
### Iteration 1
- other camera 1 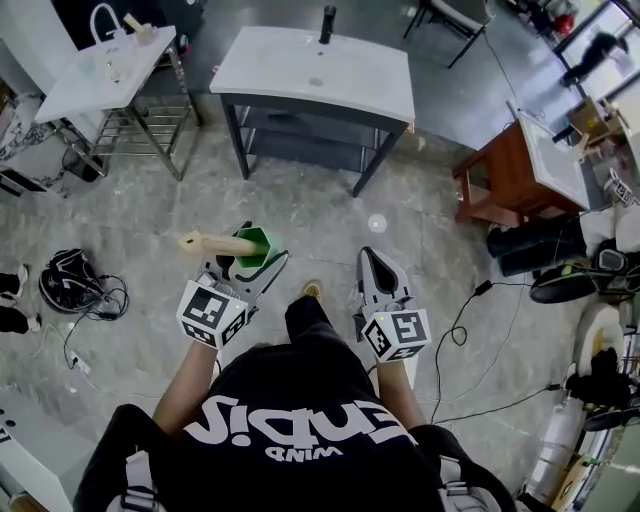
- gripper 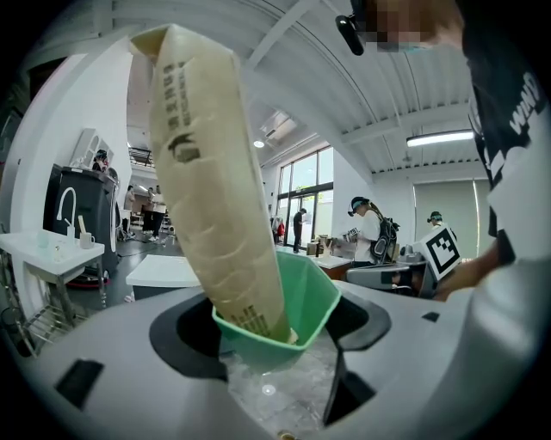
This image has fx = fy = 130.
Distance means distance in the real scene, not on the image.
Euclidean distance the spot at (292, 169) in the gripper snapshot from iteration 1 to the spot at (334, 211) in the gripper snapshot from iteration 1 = 11 ft
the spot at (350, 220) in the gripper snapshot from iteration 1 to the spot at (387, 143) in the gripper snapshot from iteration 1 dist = 8 ft

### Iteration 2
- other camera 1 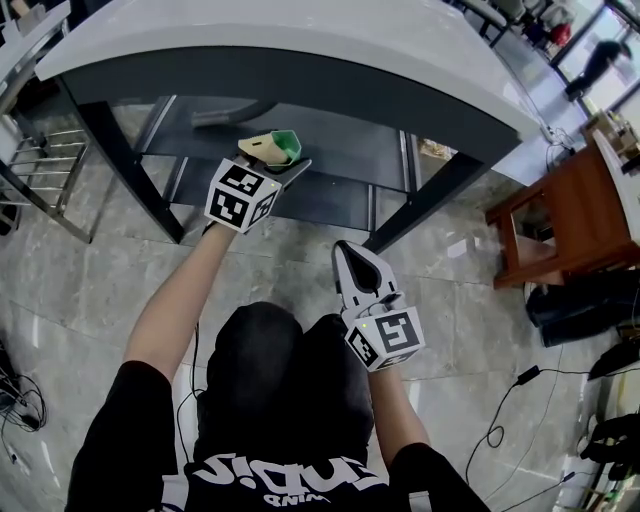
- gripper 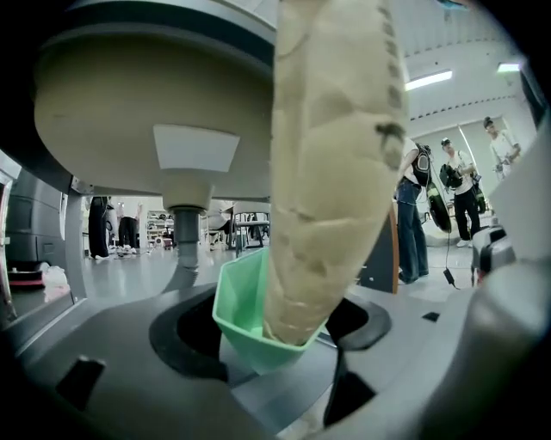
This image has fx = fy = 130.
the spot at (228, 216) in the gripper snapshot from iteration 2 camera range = 8 ft
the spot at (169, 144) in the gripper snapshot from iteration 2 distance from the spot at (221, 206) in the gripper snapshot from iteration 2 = 8 ft
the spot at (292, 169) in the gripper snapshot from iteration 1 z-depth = 21 ft
